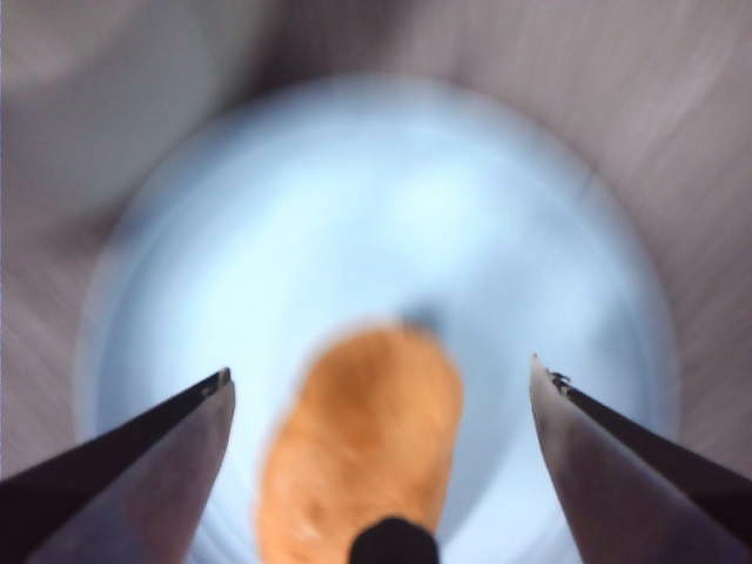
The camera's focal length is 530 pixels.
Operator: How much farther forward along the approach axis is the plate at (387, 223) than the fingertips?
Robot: Approx. 8.9 centimeters
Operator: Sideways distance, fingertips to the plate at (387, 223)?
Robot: 0.1 centimeters right
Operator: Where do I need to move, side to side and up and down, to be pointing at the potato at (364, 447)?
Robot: 0.6 centimeters left, 2.7 centimeters down
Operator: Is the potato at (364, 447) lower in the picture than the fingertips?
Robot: Yes
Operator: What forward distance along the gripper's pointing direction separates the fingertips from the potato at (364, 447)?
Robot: Approx. 0.9 centimeters
